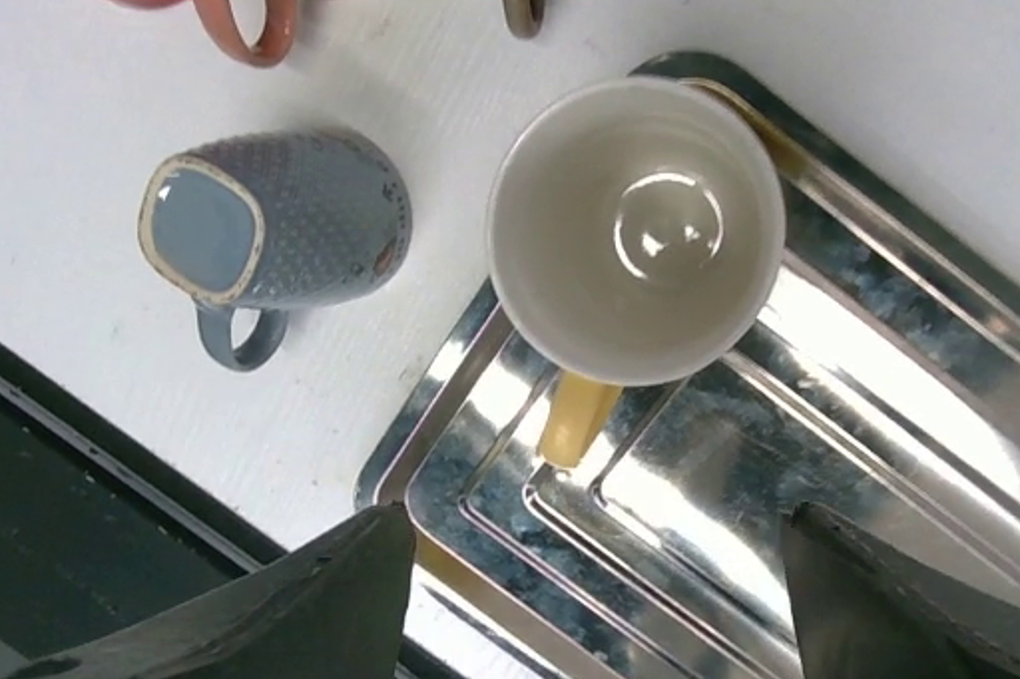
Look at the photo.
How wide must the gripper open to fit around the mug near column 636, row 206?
Approx. 8.1 cm.
